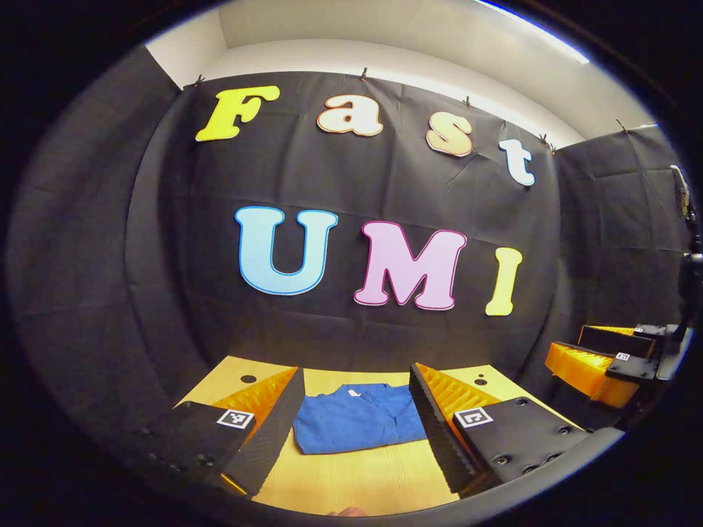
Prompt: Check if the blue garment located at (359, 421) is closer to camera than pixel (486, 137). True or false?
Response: True.

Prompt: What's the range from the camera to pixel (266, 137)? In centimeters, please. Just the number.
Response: 68.3

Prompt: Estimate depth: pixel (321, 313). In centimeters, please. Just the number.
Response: 75.5

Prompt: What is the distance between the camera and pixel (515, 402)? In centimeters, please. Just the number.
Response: 6.0

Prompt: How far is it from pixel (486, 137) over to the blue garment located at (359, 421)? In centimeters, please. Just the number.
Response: 124.0

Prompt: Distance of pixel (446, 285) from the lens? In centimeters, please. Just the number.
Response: 76.0

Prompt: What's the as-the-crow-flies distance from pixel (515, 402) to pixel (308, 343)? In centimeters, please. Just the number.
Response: 79.2

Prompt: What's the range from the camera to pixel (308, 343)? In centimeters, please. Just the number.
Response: 77.6

